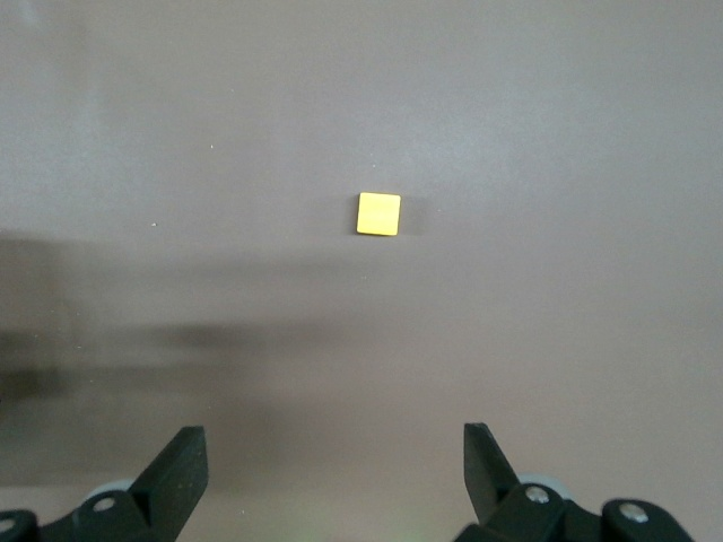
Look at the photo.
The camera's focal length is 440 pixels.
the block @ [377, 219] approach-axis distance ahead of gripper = 393 mm.
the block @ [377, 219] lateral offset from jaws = Right: 31 mm.
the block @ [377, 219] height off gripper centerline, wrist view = Up: 81 mm.
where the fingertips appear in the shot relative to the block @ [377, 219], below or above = Below.
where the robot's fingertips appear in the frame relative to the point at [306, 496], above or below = Above.
